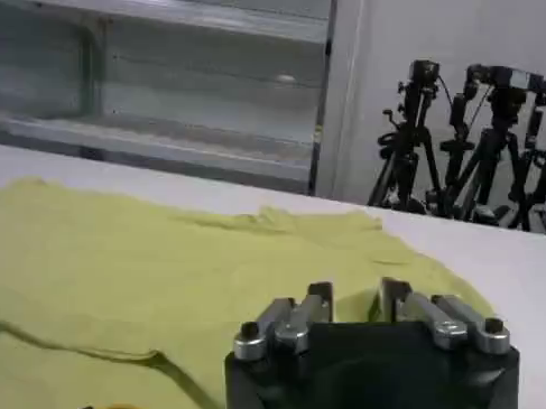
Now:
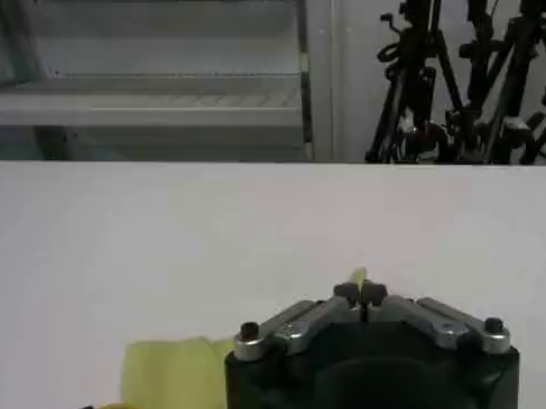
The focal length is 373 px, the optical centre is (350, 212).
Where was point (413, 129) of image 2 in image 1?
[397, 200]
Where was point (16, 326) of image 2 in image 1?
[135, 238]
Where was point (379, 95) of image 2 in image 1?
[374, 171]
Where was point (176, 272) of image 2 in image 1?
[222, 232]
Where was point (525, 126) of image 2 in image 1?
[492, 214]
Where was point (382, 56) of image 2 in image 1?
[381, 141]
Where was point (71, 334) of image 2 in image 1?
[165, 246]
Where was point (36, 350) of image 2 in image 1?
[148, 248]
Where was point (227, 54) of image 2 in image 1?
[256, 119]
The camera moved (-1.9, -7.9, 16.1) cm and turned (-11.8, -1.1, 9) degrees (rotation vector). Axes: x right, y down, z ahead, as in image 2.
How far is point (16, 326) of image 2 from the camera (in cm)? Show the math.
Same point in image 1: (135, 238)
Lens distortion: small
With the camera's turn undone = (135, 238) rotated by (11.8, 1.1, -9) degrees = (146, 194)
Shift in y = 194 - 326 = -132 px
Pixels from centre = 194 - 212 = -18 px
Depth = (focal length * move down - pixels from centre * move ahead) / shift = (373 * (-7.9) - (-18) * 16.1) / (-132) = (-2946.7 - (-289.8)) / (-132) = -2656.9 / (-132) = 20.1 cm
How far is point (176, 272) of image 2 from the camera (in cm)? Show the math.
Same point in image 1: (222, 232)
Lens distortion: small
With the camera's turn undone = (222, 232) rotated by (11.8, 1.1, -9) degrees = (228, 175)
Shift in y = 175 - 272 = -97 px
Pixels from centre = 175 - 212 = -37 px
Depth = (focal length * move down - pixels from centre * move ahead) / shift = (373 * (-7.9) - (-37) * 16.1) / (-97) = (-2946.7 - (-595.7)) / (-97) = -2351 / (-97) = 24.2 cm
